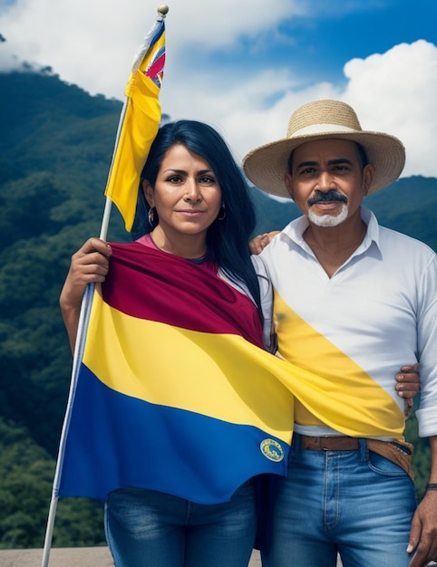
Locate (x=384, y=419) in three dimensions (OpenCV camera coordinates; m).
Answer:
(0.48, 0.39, 2.29)

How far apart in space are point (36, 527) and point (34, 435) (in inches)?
67.8

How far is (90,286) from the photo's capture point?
230cm

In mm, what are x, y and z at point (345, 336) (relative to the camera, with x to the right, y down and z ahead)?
(369, 154, 2322)

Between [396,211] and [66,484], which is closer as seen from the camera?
[66,484]

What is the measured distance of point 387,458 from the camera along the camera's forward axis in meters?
2.26

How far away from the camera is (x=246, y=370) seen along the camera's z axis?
2369 mm

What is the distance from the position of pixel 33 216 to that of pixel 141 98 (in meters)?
11.0

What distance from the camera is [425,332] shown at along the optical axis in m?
2.33

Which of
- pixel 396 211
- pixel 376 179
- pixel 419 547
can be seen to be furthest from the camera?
pixel 396 211

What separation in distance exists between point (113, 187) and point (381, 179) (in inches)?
36.7

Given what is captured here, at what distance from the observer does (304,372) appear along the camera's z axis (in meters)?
2.32

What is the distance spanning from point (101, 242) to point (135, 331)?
0.28 m

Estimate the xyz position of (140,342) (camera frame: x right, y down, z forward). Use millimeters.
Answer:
(-226, 173, 2336)

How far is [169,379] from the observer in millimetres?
2314

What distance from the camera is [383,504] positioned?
222cm

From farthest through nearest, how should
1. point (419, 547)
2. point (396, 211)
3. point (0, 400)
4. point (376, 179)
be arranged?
point (396, 211) → point (0, 400) → point (376, 179) → point (419, 547)

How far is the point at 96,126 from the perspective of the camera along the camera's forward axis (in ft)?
52.2

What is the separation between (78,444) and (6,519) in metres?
7.49

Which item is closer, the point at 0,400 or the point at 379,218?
the point at 0,400

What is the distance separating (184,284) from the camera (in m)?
2.40

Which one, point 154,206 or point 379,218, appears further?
point 379,218

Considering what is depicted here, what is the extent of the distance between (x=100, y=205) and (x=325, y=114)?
11325 millimetres
